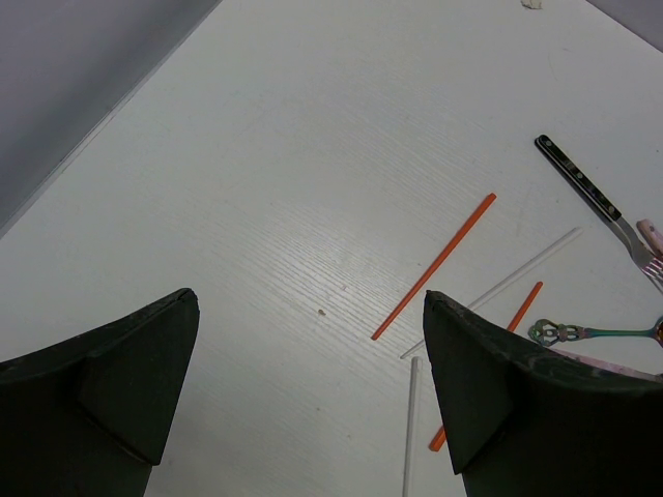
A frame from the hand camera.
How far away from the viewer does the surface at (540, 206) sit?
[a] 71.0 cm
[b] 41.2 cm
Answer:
[b]
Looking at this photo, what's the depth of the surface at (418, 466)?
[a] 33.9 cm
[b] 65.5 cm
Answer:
[a]
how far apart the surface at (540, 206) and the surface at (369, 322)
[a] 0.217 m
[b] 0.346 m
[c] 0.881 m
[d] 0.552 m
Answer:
[a]
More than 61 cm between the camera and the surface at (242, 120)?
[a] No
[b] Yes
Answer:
[a]
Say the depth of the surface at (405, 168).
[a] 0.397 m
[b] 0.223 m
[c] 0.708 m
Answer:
[a]
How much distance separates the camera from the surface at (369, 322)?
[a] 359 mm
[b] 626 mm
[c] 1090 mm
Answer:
[a]
